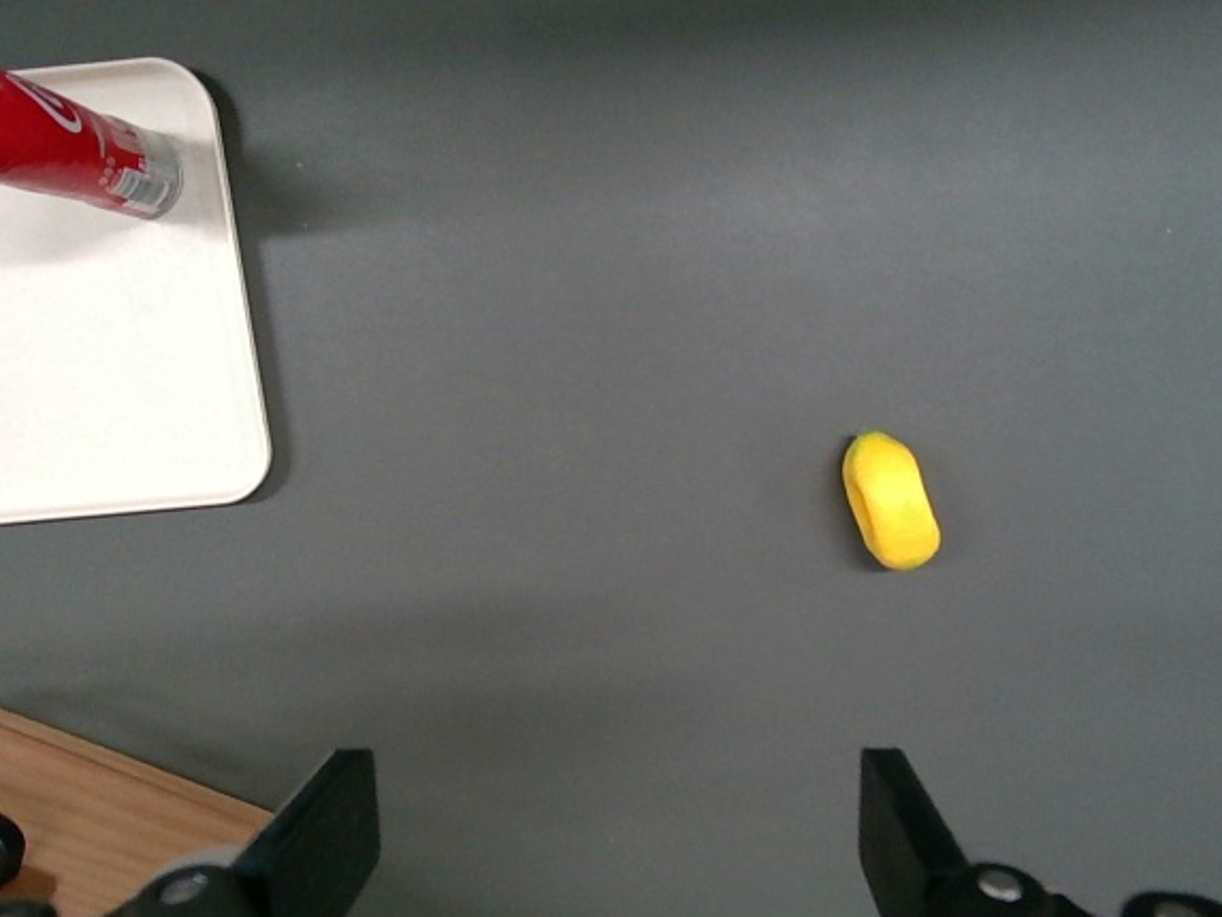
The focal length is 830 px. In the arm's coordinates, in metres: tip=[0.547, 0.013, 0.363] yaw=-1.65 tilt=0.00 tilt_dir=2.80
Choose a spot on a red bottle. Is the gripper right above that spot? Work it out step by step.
Red bottle: pixel (65, 139)
Spot straight below the gripper: (648, 490)
Gap right in the picture ≈ -0.272 m
Gap up in the picture ≈ 0.191 m
Picture right, in the arm's axes = (cos(yaw), sin(yaw)) = (cos(-1.65), sin(-1.65)) = (-0.079, -0.997)
Picture up, in the arm's axes = (-sin(yaw), cos(yaw)) = (0.997, -0.079)
Move = gap right × picture right + gap up × picture up = -0.272 × (-0.079, -0.997) + 0.191 × (0.997, -0.079) = (0.212, 0.256) m
New position = tip + move = (0.547, 0.013) + (0.212, 0.256) = (0.759, 0.269) m
Distance to move = √(0.212² + 0.256²) = 0.332 m
Lined up (within 0.02 m)? 0.332 ≥ 0.02, so no
